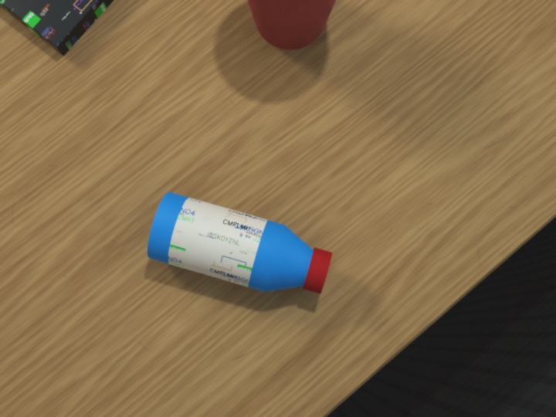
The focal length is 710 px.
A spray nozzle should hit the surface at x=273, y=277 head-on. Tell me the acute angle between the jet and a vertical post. approximately 46°
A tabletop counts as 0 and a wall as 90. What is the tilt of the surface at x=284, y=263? approximately 27°
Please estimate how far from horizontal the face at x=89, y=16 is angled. approximately 89°
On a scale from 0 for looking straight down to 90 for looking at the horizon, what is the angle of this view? approximately 10°
